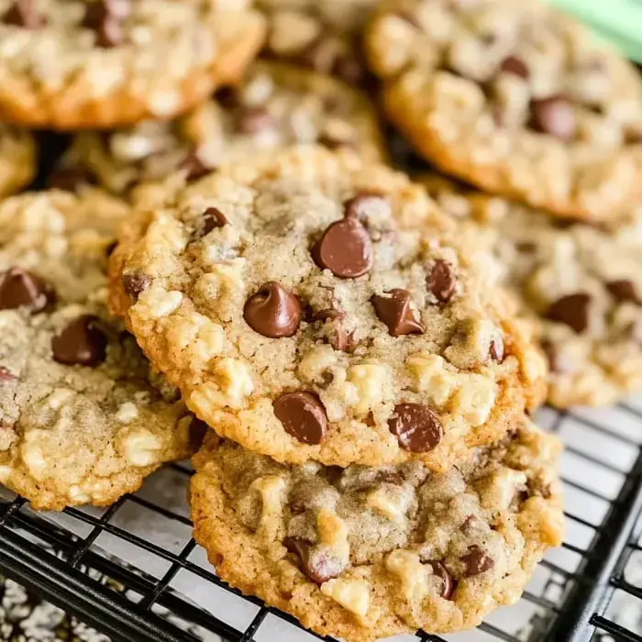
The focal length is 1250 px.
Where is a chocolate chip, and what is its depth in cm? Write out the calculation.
Position in the image: (345, 249)
Edge pixels: (337, 276), (353, 216)
Size in the image = sqrt((353 - 337)**2 + (276 - 216)**2) = 62 px
Actual size ~ 1.0 cm
Distance = focal length * actual size / size in the image = 1250 * 1.0 / 62 = 20.2 cm
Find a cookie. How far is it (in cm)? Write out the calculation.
Position in the image: (323, 312)
Edge pixels: (125, 231), (539, 400)
Size in the image = sqrt((539 - 125)**2 + (400 - 231)**2) = 447 px
Actual size ~ 7.4 cm
Distance = focal length * actual size / size in the image = 1250 * 7.4 / 447 = 20.7 cm
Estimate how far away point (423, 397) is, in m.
0.200
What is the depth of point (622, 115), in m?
0.273
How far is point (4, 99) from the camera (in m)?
0.239
